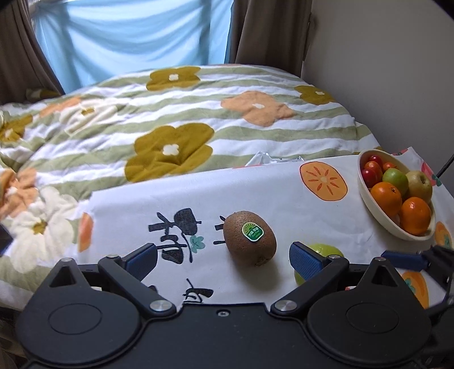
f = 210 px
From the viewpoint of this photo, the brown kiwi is 20 centimetres away.
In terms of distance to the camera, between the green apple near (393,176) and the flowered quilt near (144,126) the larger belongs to the flowered quilt.
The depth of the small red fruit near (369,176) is 27 centimetres.
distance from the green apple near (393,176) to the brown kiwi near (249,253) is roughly 27 centimetres
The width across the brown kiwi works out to 5 centimetres.
